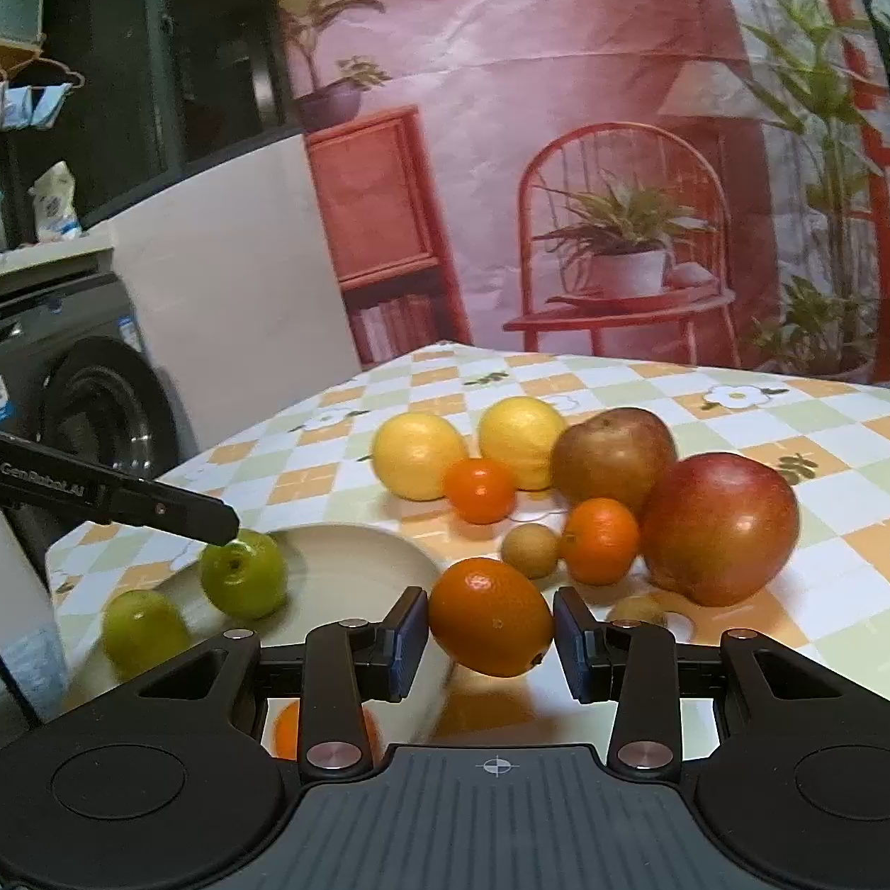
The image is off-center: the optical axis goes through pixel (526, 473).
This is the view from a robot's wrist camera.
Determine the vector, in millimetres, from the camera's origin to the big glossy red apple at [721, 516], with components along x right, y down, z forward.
84, 15, 180
